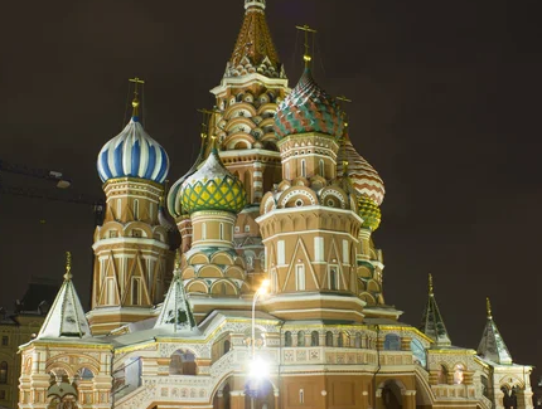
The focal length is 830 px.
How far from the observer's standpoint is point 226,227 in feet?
143

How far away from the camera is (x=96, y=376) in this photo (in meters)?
33.2

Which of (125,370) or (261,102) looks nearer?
(125,370)

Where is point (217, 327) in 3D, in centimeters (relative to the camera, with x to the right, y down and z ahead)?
(-232, 535, 3593)

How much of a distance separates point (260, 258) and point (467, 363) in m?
11.9

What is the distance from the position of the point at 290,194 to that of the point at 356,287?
5.45 m

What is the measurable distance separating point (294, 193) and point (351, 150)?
13680 mm

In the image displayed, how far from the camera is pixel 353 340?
37.6 metres

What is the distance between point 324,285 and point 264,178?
1087cm

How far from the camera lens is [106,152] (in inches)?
1861

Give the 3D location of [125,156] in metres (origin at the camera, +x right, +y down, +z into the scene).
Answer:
(-8.23, -2.71, 46.69)

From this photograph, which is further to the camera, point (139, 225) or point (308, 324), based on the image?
point (139, 225)

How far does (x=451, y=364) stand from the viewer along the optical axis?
42198 millimetres

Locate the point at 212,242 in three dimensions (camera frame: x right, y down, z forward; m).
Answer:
(-3.05, 1.96, 42.98)

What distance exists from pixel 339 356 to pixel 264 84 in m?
19.0

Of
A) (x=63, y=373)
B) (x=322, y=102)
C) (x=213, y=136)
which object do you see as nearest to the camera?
(x=63, y=373)

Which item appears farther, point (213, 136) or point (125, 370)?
point (213, 136)

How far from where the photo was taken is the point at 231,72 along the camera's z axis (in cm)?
5021

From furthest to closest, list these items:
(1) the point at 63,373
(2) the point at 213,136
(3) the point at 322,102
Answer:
1. (2) the point at 213,136
2. (3) the point at 322,102
3. (1) the point at 63,373

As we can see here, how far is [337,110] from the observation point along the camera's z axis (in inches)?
1623

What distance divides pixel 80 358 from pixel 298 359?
9.52 meters

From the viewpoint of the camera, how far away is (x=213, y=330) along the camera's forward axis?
3584 centimetres

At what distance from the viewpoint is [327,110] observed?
133 feet
